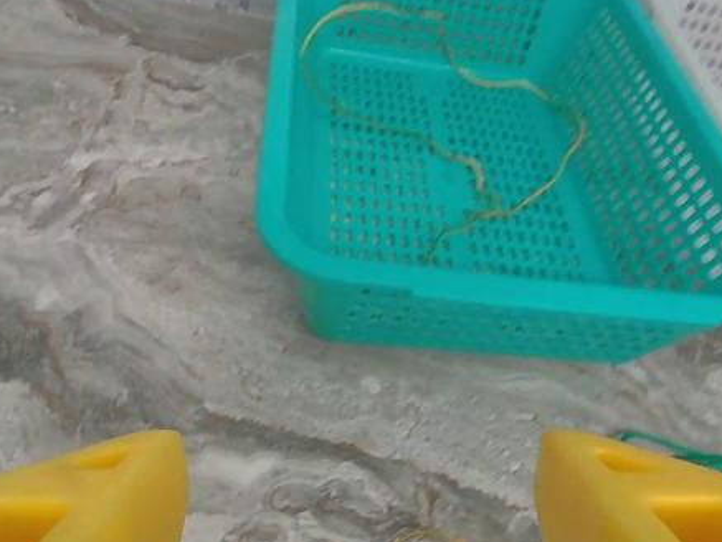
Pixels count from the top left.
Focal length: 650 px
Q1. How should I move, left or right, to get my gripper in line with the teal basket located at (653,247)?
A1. right

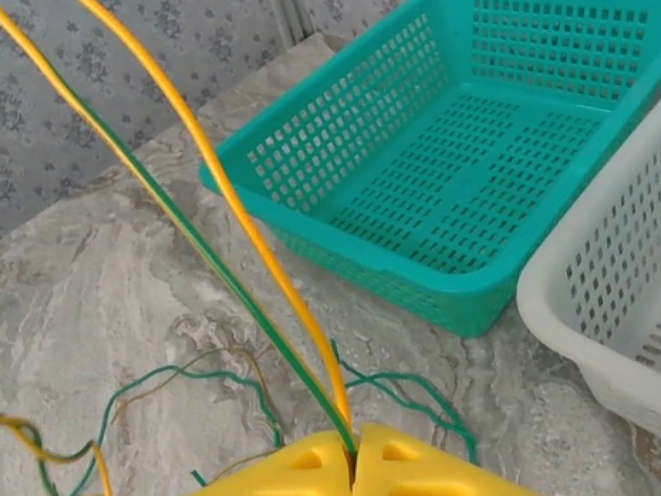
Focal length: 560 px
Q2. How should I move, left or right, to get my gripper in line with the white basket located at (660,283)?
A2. right

